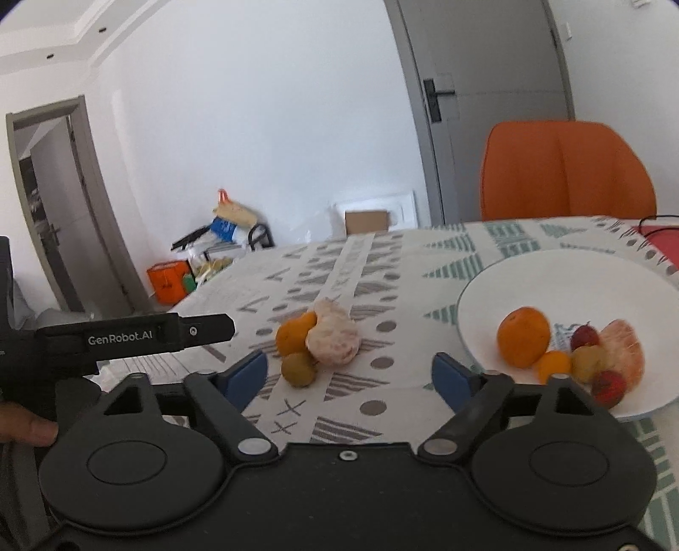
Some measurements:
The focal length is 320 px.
In terms of distance to the camera, between pixel (310, 496) and pixel (514, 80) the larger belongs to pixel (514, 80).
In terms of distance to the camera, between pixel (400, 265) and pixel (234, 532) the larger belongs to pixel (400, 265).
In terms of distance to the camera, between pixel (453, 274) and pixel (148, 51) the larger belongs to pixel (148, 51).
The camera sees pixel (400, 138) at a depth of 1515 mm.
